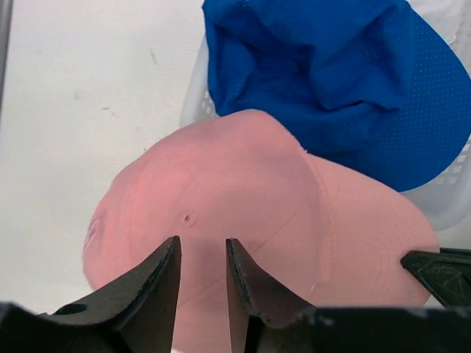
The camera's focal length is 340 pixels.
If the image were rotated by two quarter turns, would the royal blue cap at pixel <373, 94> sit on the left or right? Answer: left
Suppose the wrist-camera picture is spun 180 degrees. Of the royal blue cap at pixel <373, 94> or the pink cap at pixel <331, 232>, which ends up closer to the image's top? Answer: the pink cap
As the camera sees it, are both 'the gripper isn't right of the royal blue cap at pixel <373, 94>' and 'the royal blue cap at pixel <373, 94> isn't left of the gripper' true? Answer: yes
